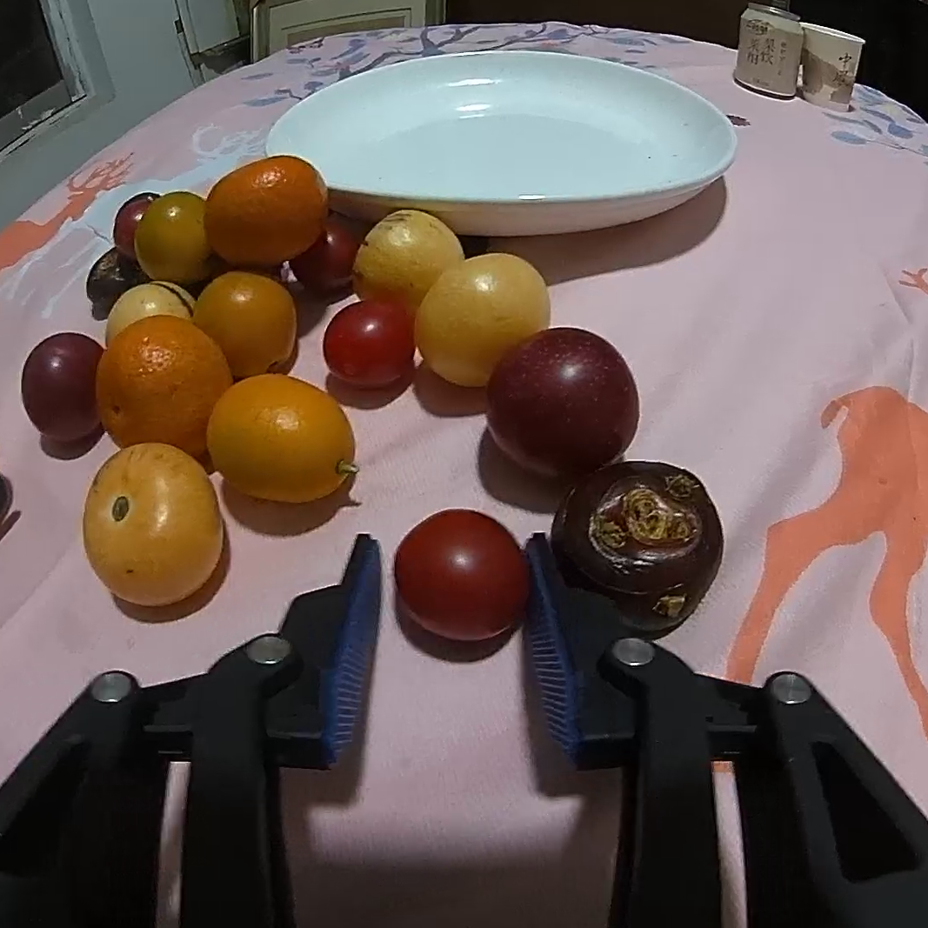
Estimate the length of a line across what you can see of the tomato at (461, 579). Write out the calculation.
Real span: about 2.9 cm
Edges: (461, 509), (461, 642)
Apparent span = 642 - 509 = 133 px
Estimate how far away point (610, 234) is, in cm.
22.0
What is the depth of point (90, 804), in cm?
3.9
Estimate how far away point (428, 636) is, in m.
0.119
